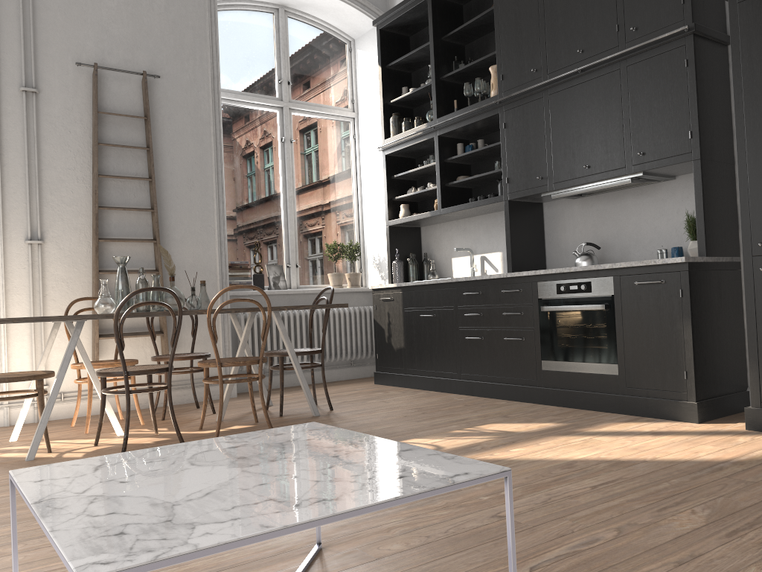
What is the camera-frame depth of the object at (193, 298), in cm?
459.0
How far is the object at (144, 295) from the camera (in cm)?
440.2
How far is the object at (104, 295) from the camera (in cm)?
414.2
